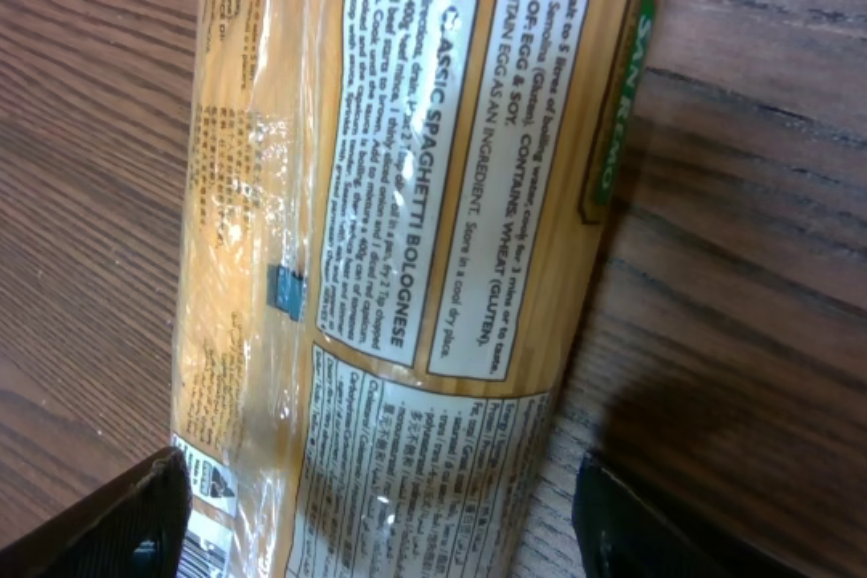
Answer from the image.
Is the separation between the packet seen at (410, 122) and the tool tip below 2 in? no
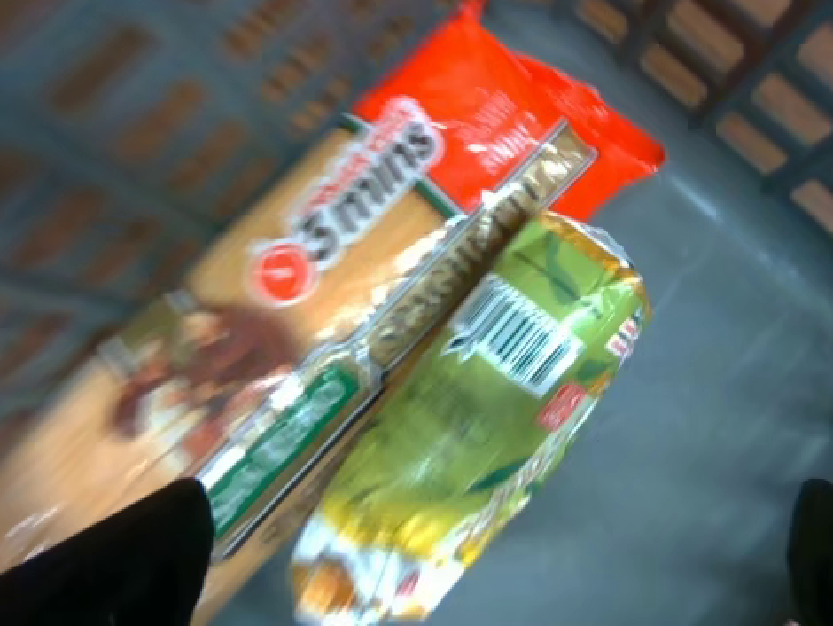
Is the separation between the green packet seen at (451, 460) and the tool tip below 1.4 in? no
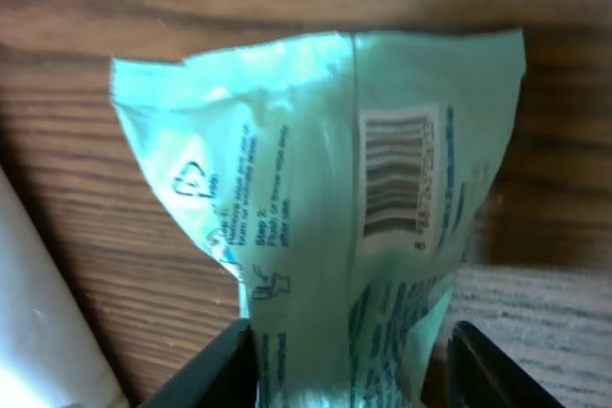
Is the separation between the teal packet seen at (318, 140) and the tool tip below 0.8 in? no
